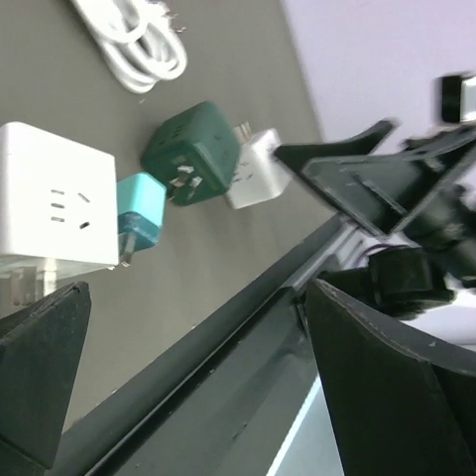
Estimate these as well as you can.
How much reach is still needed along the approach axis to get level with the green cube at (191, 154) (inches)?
5.9
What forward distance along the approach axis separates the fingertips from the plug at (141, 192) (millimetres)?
98
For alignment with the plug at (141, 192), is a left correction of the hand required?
yes
